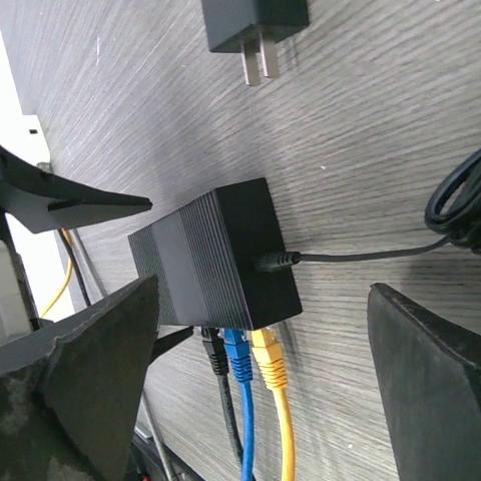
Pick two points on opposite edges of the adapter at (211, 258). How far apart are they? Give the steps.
True size: about 6.4 cm
Endpoints: (195, 200), (230, 328)
Apparent size = sqrt((230 - 195)^2 + (328 - 200)^2) = 133 px
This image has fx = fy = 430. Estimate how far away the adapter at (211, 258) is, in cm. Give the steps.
Depth = focal length * true size / apparent size = 430 * 6.4 / 133 = 20.7 cm
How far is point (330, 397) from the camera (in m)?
0.202
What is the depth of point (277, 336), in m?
0.227
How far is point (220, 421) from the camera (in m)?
0.317
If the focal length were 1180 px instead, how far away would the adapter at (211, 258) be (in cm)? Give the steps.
Depth = focal length * true size / apparent size = 1180 * 6.4 / 133 = 56.8 cm
